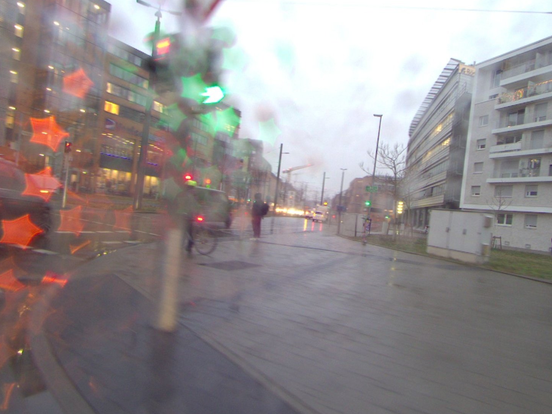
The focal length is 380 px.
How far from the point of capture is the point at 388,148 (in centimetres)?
2074

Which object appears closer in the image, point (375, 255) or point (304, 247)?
point (375, 255)

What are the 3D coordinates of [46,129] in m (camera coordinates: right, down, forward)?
(-12.56, -4.05, 21.65)

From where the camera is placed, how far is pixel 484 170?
43311 mm

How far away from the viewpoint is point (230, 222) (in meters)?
21.0

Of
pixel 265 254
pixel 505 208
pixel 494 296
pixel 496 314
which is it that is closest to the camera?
pixel 496 314

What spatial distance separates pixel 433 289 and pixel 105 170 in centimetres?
7001

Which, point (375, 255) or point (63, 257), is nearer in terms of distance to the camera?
point (63, 257)

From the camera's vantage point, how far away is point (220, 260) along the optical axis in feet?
30.3

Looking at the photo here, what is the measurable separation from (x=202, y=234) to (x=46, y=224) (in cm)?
388

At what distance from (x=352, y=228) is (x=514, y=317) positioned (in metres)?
17.1

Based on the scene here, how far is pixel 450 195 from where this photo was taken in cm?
4731

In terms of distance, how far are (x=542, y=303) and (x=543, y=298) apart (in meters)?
0.56

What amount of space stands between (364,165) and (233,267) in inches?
555

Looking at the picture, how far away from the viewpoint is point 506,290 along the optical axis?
8.46 metres

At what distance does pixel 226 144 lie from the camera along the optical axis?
33190 mm

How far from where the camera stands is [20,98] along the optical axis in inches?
2248

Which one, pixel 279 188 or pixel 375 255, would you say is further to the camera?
pixel 279 188

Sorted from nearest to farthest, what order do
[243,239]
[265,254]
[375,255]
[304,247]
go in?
[265,254] < [375,255] < [304,247] < [243,239]

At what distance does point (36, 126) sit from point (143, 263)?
17752mm

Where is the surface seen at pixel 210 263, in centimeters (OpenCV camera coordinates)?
(-149, 125, 871)

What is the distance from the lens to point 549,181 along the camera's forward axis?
35525 millimetres

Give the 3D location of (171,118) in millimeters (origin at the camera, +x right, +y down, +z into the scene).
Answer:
(-21842, -17799, 80783)
